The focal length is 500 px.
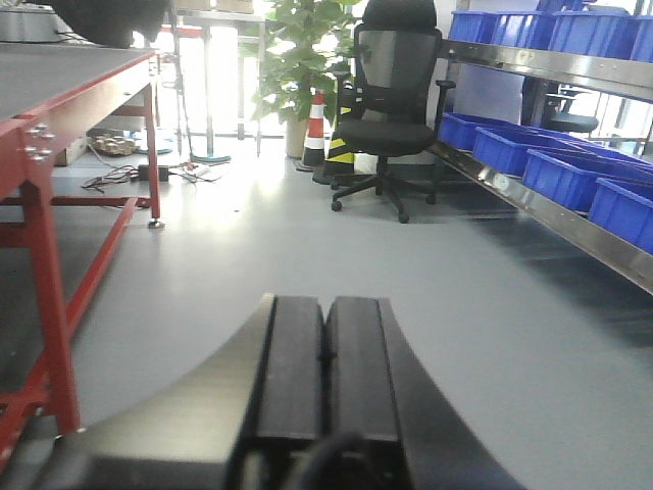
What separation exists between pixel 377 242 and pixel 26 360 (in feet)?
4.846

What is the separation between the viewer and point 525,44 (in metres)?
2.103

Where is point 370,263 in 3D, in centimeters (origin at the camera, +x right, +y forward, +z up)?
(23.7, 215.5, -18.5)

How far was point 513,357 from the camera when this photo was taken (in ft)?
5.270

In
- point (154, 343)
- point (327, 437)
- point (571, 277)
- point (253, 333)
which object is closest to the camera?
point (327, 437)

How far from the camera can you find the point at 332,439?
0.079 metres

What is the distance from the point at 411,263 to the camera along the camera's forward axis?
217.9cm

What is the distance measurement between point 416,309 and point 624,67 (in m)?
1.030

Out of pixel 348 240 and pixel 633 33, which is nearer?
pixel 633 33

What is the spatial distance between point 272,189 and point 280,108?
2.618 feet

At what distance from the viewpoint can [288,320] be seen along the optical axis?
0.109 metres

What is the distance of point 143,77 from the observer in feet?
6.640

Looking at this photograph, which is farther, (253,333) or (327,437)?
(253,333)

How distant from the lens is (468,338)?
168.9 cm

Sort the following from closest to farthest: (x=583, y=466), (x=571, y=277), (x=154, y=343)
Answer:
1. (x=583, y=466)
2. (x=154, y=343)
3. (x=571, y=277)

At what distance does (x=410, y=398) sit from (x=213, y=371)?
3.4 centimetres

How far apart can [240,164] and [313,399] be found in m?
3.446

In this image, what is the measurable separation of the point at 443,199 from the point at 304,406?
119.90 inches

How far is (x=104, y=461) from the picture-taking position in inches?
2.44

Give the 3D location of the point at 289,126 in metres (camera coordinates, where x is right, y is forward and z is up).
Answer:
(-0.187, 3.587, 0.674)

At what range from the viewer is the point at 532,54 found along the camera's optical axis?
2.031 m

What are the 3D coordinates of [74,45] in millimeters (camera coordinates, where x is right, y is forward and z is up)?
(-1105, 2337, 805)

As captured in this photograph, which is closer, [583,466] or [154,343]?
[583,466]
